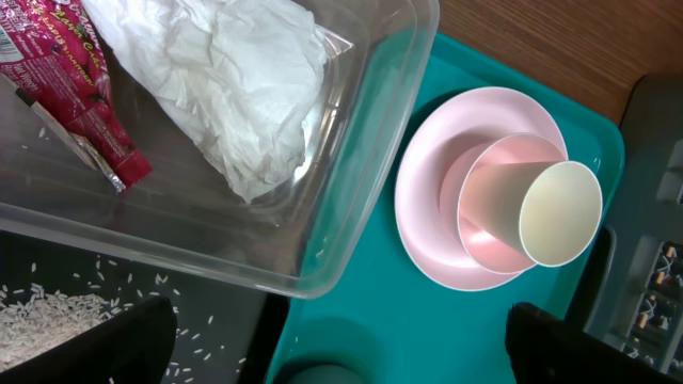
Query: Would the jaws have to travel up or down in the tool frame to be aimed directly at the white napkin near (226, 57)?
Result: up
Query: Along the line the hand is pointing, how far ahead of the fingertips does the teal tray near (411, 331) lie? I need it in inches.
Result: 7 in
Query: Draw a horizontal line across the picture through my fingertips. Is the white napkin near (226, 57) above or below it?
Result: above
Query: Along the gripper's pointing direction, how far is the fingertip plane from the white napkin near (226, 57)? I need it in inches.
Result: 7 in
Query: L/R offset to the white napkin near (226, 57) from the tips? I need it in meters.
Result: 0.07 m to the left
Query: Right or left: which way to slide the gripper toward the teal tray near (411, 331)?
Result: right
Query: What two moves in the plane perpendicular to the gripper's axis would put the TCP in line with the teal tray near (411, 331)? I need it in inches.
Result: 3 in to the right; 8 in down
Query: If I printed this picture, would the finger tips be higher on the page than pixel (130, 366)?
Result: yes
